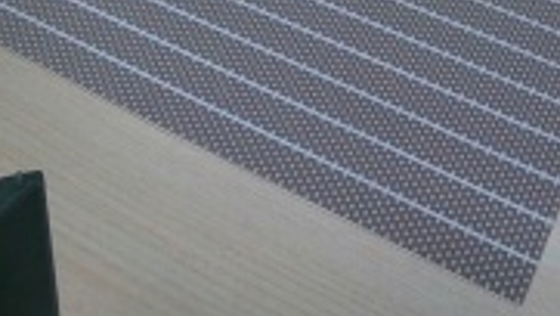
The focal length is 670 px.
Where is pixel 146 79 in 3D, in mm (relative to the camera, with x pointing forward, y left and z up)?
(199, 39, 23)

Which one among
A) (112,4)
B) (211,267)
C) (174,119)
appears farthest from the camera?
(112,4)

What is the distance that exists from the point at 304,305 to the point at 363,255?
0.020 metres

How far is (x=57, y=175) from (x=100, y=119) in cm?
2.0

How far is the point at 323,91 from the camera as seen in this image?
0.641ft

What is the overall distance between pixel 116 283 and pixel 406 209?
7.6 cm

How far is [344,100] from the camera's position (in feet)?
0.635

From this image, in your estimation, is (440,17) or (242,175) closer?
(242,175)

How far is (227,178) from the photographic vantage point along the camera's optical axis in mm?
182

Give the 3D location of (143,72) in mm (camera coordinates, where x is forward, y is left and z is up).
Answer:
(200, 40, 25)

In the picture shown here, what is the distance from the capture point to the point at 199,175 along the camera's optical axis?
0.183 meters

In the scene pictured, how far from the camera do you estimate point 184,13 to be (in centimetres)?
21.1

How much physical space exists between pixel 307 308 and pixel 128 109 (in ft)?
0.252

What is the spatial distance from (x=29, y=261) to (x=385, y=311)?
3.99 inches

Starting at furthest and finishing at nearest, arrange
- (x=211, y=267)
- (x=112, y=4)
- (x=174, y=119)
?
(x=112, y=4) → (x=174, y=119) → (x=211, y=267)

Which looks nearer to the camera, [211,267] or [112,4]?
[211,267]

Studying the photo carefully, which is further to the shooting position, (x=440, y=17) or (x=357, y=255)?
(x=440, y=17)

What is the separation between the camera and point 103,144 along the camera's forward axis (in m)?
0.188

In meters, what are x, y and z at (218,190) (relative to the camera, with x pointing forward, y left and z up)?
(0.180, 0.016, -0.009)

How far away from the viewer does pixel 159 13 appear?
0.693 feet

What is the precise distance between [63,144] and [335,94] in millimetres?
78

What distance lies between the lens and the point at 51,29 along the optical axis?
0.209 meters

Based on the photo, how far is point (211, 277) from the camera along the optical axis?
0.169 meters
